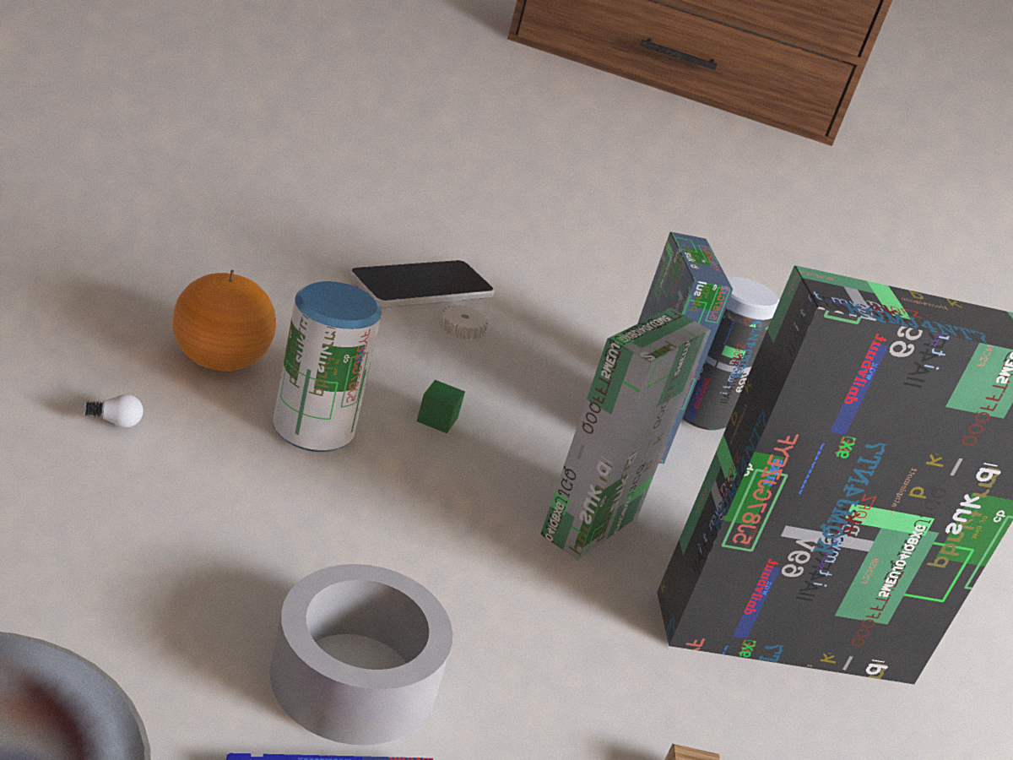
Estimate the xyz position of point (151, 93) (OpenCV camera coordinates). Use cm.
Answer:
(-44.0, -35.5, 146.8)

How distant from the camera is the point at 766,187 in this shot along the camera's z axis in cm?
175.0

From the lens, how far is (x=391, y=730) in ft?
2.32

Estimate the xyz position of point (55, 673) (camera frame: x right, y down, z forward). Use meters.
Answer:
(-0.245, 0.160, 0.644)

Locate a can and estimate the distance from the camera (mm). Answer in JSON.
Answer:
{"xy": [326, 366], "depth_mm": 889}

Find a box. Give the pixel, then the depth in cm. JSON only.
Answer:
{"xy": [623, 430], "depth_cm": 84.0}

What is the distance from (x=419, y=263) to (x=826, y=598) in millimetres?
588

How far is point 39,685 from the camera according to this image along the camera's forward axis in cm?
64.5

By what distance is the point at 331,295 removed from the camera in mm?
901

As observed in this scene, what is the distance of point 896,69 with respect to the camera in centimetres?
266.9

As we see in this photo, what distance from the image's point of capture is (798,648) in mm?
852

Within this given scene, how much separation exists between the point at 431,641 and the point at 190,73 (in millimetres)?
1074

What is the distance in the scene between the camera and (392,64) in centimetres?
180.0

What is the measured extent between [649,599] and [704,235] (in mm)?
750

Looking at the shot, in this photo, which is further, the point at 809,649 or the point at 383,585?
the point at 809,649

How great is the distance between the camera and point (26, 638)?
642mm

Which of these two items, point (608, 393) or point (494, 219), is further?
point (494, 219)

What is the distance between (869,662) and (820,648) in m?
0.04
